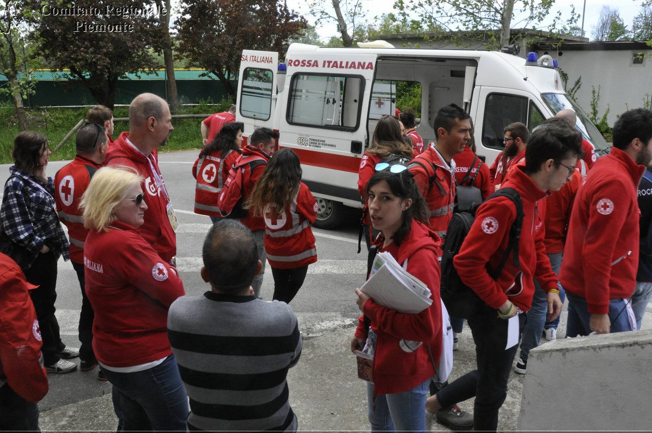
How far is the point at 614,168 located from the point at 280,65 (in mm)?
6884

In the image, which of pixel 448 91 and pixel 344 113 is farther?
pixel 448 91

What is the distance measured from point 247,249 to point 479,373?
5.55ft

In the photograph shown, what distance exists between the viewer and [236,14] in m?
24.7

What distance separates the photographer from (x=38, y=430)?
2665mm

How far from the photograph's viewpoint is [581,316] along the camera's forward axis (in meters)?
3.37

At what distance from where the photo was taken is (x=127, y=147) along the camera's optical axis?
367cm

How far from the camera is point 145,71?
23929 millimetres

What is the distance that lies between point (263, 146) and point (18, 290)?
3021 mm

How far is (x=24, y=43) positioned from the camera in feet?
56.1

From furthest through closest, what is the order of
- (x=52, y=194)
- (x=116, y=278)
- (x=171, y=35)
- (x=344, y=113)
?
1. (x=171, y=35)
2. (x=344, y=113)
3. (x=52, y=194)
4. (x=116, y=278)

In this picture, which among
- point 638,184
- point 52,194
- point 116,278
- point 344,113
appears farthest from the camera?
point 344,113

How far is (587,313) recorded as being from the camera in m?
3.33

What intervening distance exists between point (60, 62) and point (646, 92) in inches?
763

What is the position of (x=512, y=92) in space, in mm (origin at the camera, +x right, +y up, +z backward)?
(2445, 1625, -7433)

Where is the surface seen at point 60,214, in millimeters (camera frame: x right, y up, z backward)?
(-2092, 19, -4492)

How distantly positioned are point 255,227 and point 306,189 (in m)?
0.67

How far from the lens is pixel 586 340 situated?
2.55 m

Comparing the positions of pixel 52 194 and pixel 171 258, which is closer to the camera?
pixel 171 258

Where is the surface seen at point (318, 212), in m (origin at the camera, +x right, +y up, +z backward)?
(-0.11, 0.06, -9.01)

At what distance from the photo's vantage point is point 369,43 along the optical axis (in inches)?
342

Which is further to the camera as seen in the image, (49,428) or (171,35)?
(171,35)

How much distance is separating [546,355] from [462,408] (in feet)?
5.49
